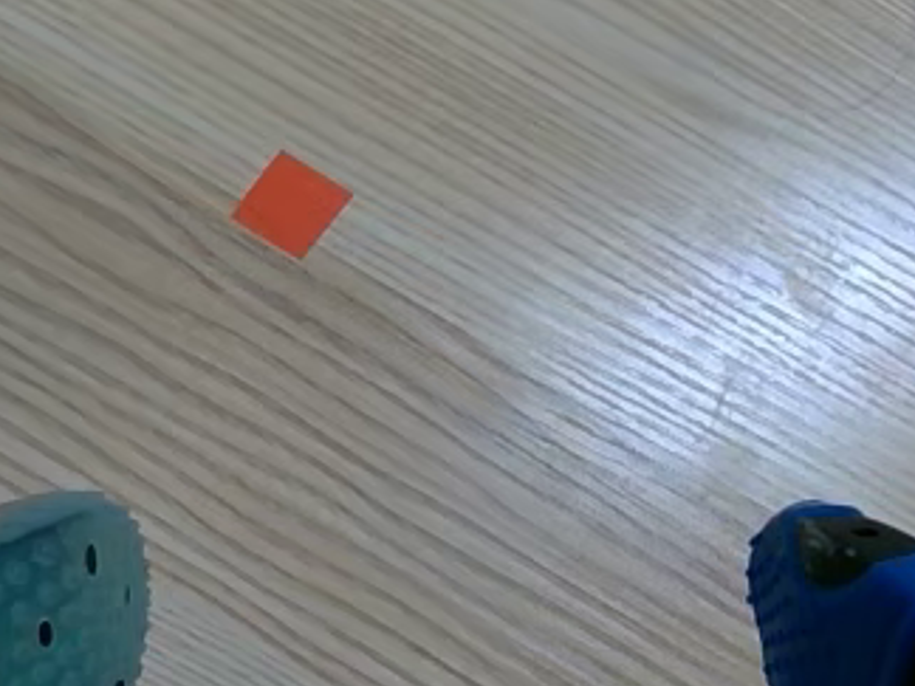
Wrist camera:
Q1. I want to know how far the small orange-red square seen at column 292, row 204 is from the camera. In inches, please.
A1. It's 10.0 in away.

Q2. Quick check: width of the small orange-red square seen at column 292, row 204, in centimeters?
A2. 1.9 cm, roughly.

